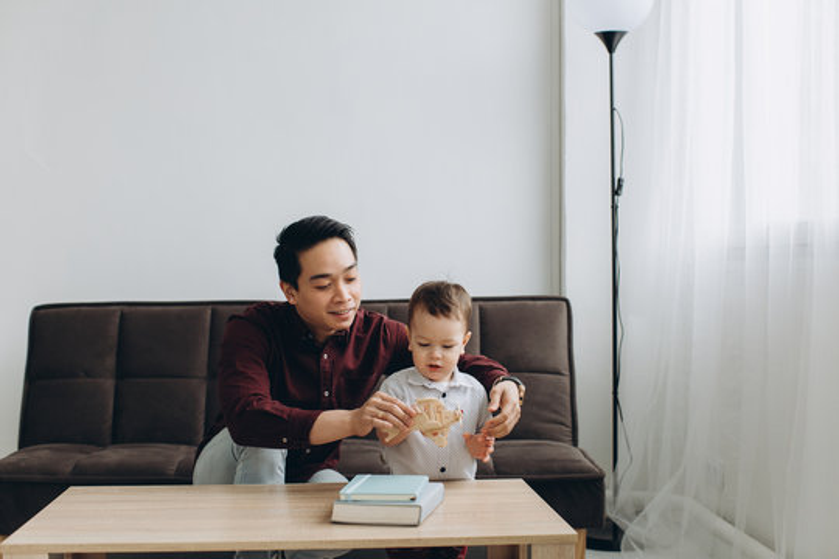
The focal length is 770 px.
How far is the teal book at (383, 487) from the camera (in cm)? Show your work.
Edge pixels: (342, 488), (425, 487)
Real size ~ 15.1 cm
Apparent size = sqrt((425 - 342)**2 + (488 - 487)**2) = 83 px
Distance = focal length * real size / apparent size = 770 * 15.1 / 83 = 140.1 cm
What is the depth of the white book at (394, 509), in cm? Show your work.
Edge pixels: (330, 520), (443, 499)
Real size ~ 20.4 cm
Apparent size = sqrt((443 - 330)**2 + (520 - 499)**2) = 115 px
Distance = focal length * real size / apparent size = 770 * 20.4 / 115 = 136.6 cm
